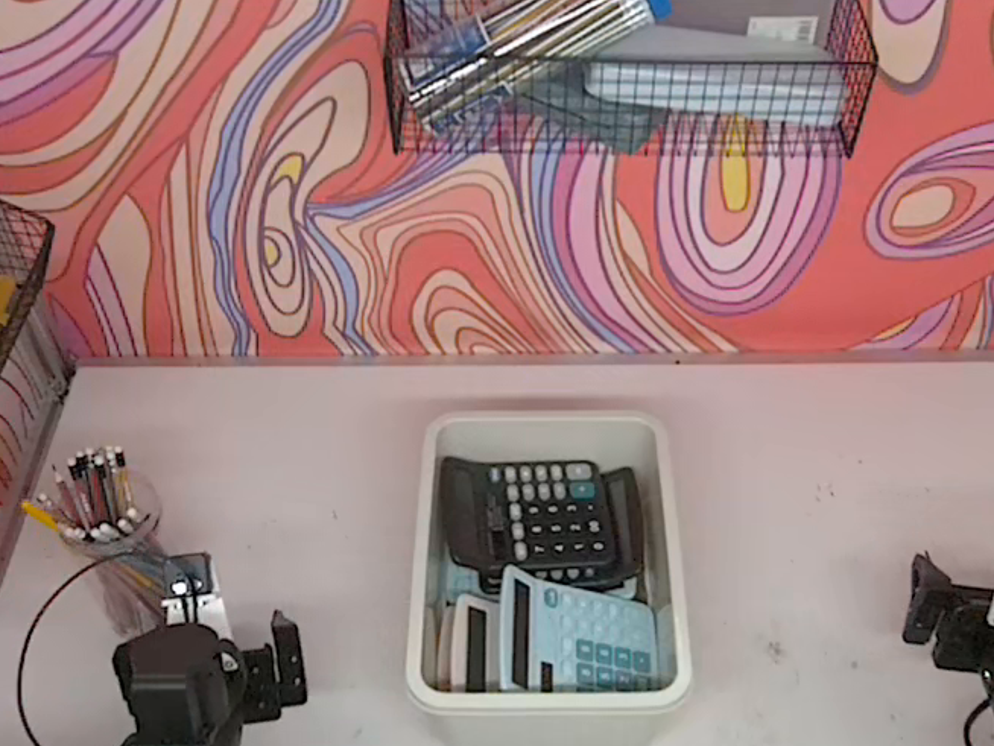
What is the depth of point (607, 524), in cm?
97.0
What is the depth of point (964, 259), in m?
1.175
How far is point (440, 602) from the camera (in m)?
0.982
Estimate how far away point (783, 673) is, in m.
0.990
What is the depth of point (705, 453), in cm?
115.8
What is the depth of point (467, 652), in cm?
90.0
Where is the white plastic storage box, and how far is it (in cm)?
(610, 723), 81.3 cm
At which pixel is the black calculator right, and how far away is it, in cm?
(572, 518), 97.1 cm
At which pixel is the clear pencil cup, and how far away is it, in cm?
(87, 496), 93.7 cm
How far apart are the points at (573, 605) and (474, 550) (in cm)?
9.5
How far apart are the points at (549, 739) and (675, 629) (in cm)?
12.9
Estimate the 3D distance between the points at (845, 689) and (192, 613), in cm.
56.3
